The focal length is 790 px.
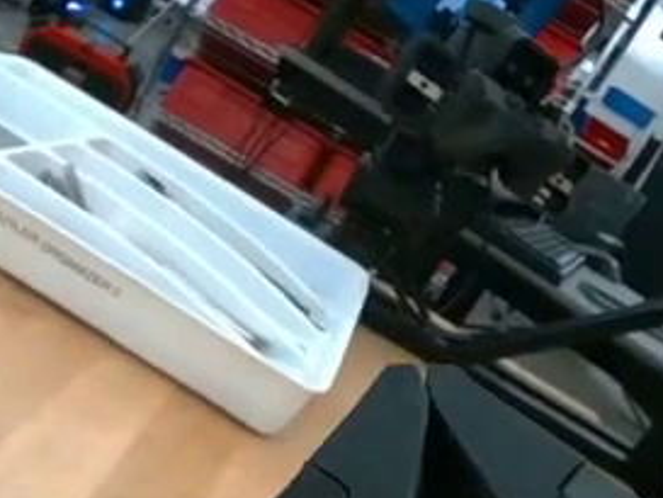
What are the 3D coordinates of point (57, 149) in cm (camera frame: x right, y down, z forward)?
(-20.6, -7.4, 59.8)

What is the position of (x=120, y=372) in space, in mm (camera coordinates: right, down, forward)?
(-121, 72, 454)

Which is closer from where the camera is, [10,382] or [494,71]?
[10,382]

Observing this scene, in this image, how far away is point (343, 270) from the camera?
73.2 centimetres

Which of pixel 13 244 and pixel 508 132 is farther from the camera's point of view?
pixel 508 132

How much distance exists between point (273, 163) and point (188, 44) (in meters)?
0.538

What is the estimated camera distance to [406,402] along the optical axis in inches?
3.57

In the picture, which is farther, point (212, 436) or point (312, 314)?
point (312, 314)

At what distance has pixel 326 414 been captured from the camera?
1.804 feet

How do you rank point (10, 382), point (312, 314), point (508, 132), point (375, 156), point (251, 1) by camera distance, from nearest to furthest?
1. point (10, 382)
2. point (508, 132)
3. point (312, 314)
4. point (375, 156)
5. point (251, 1)

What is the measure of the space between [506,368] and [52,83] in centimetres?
52.5

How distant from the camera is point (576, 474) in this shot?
0.234ft

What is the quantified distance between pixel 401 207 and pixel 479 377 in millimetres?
188

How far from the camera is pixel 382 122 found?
50.53 inches

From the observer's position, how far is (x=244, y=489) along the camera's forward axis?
419 mm

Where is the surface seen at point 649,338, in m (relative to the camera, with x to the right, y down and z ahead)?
(0.361, 0.102, 0.882)

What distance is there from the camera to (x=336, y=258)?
73.4 cm

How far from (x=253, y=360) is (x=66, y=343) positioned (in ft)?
0.351

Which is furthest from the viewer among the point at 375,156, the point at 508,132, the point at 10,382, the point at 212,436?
the point at 375,156

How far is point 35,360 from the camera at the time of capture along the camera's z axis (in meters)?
0.421

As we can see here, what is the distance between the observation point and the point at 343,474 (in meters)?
0.071

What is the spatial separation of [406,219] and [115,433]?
401 mm

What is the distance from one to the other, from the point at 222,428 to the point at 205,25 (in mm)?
2499
